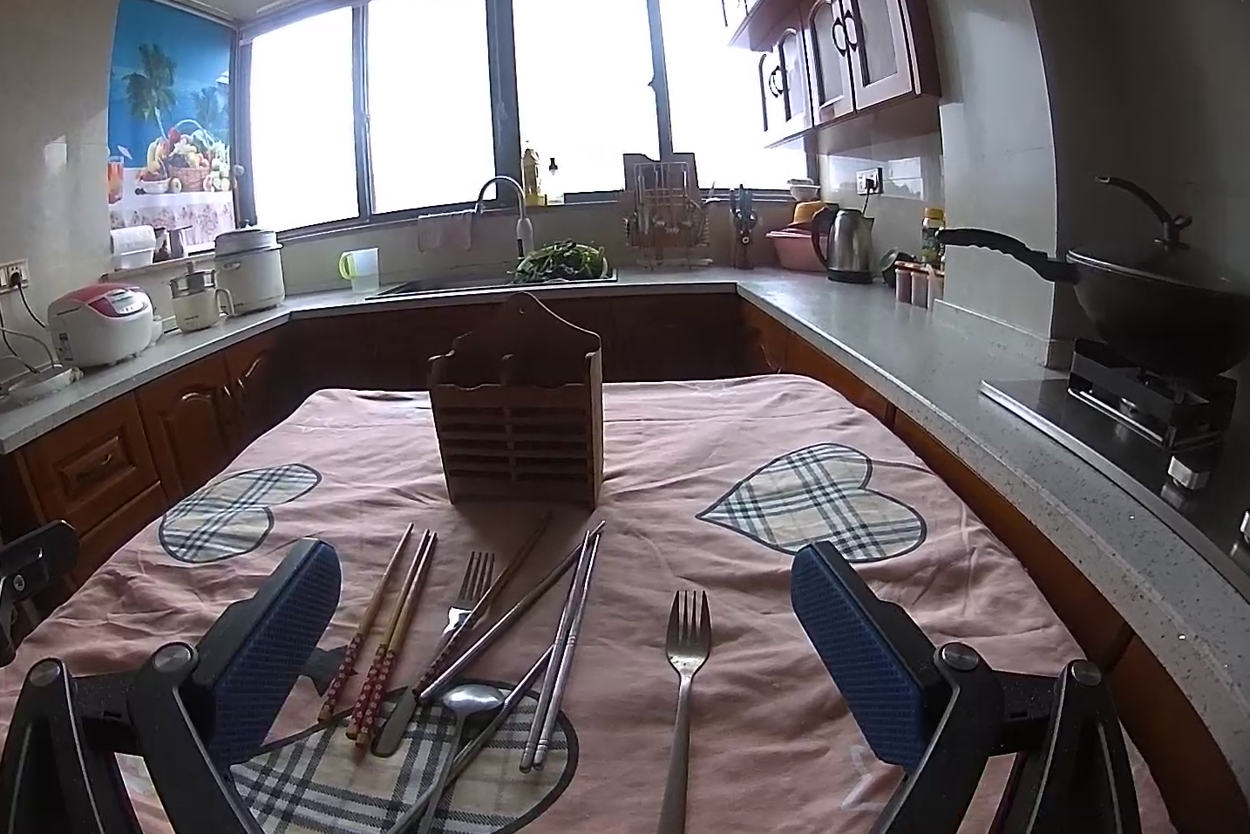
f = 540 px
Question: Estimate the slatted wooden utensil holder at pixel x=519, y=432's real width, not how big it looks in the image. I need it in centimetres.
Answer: approximately 15.1 centimetres

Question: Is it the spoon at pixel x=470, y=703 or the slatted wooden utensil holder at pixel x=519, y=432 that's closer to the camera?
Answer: the spoon

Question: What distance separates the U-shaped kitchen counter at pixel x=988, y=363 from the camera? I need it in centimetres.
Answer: approximately 60.6 centimetres

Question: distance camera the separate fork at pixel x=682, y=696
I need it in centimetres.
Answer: approximately 25.4 centimetres

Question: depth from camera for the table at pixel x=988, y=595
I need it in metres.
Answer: approximately 0.271 metres

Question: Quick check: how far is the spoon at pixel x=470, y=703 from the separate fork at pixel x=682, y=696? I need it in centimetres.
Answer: approximately 11.7 centimetres

